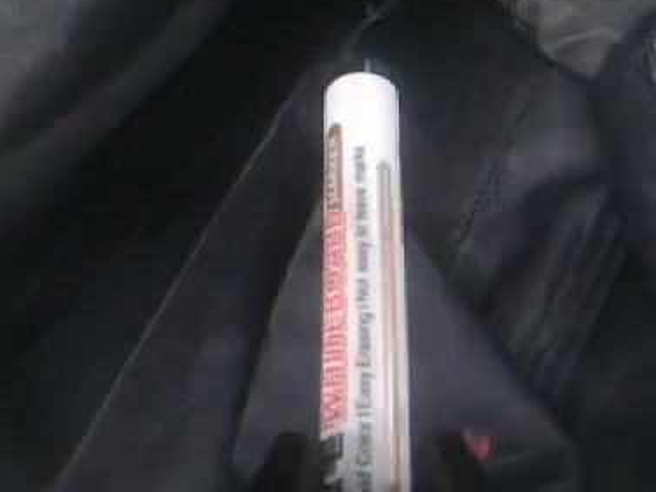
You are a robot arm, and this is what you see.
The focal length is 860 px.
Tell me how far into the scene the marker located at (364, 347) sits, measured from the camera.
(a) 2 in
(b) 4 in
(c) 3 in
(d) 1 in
b
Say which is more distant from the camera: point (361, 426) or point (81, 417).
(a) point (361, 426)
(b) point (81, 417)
b
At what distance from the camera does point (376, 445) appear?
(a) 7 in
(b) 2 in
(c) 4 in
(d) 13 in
c
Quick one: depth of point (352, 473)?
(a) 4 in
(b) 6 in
a
